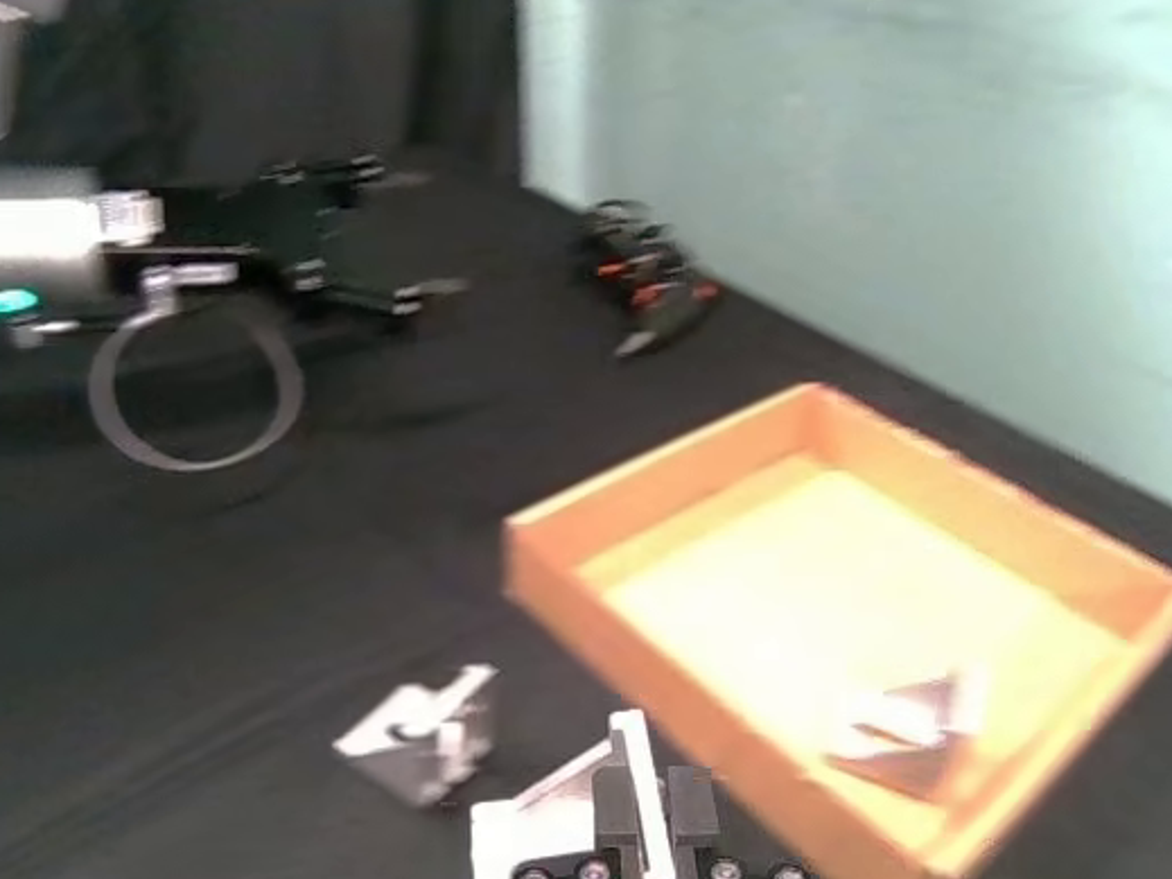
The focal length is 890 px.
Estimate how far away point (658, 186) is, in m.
1.10
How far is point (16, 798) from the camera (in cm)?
28.8
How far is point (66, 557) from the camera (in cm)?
38.0
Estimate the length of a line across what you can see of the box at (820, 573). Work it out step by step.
True span ~ 20.4 cm
Edge pixels: (670, 446), (1055, 773)
Span in pixels = sqrt((1055 - 670)**2 + (773 - 446)**2) = 505 px
